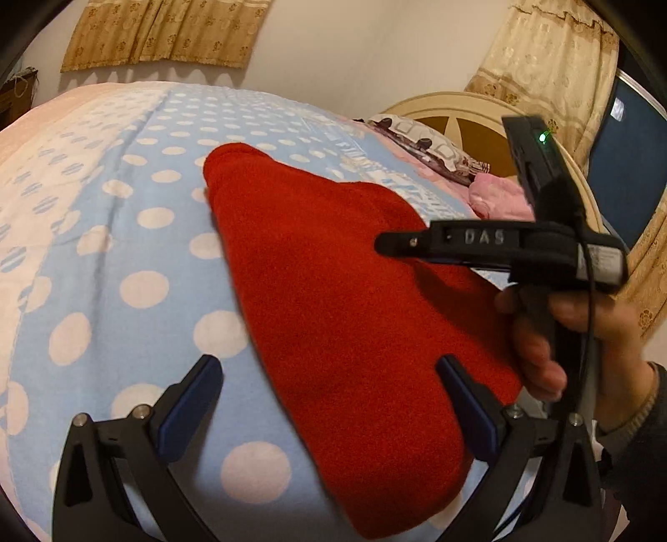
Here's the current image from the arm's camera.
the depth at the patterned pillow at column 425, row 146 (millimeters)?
about 911mm

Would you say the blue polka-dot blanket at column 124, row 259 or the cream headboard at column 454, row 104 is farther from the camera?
the cream headboard

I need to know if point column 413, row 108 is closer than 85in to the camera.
yes

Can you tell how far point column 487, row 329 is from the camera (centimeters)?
about 13.9cm

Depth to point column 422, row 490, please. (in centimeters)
about 6.9cm

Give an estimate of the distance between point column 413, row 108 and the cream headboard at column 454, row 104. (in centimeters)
about 29.9cm

